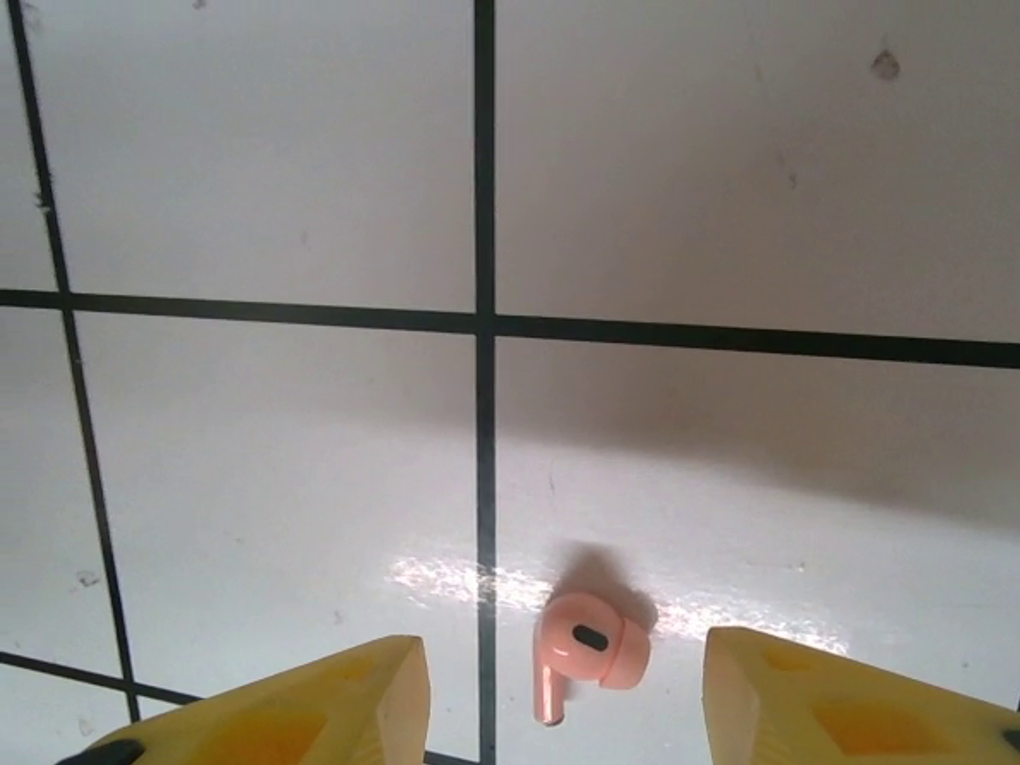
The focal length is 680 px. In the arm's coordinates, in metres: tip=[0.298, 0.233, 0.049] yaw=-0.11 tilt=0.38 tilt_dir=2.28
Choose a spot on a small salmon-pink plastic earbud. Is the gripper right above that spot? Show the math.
Small salmon-pink plastic earbud: at (585, 642)
Where the gripper would land: (617, 557)
Error right in the picture ≈ -0.005 m
Error up in the picture ≈ -0.016 m
Picture right, in the arm's axes = (cos(yaw), sin(yaw)) = (cos(-0.11), sin(-0.11)) = (0.994, -0.110)
Picture up, in the arm's axes = (-sin(yaw), cos(yaw)) = (0.110, 0.994)
Move = error right × picture right + error up × picture up = -0.005 × (0.994, -0.110) + (-0.016) × (0.110, 0.994) = (-0.007, -0.015) m
Target = tip + move = (0.298, 0.233) + (-0.007, -0.015) = (0.291, 0.218) m
Length of the move = √((-0.007)² + (-0.015)²) = 0.017 m
Lined up (within 0.02 m)? 0.017 < 0.02, so yes
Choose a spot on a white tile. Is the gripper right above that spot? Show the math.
White tile: at (258, 150)
Where the gripper would land: (617, 557)
Error right in the picture ≈ -0.069 m
Error up in the picture ≈ 0.077 m
Picture right, in the arm's axes = (cos(yaw), sin(yaw)) = (cos(-0.11), sin(-0.11)) = (0.994, -0.110)
Picture up, in the arm's axes = (-sin(yaw), cos(yaw)) = (0.110, 0.994)
Move = error right × picture right + error up × picture up = -0.069 × (0.994, -0.110) + 0.077 × (0.110, 0.994) = (-0.060, 0.084) m
Target = tip + move = (0.298, 0.233) + (-0.060, 0.084) = (0.238, 0.317) m
Length of the move = √((-0.060)² + 0.084²) = 0.103 m
Lined up (within 0.02 m)? 0.103 ≥ 0.02, so no
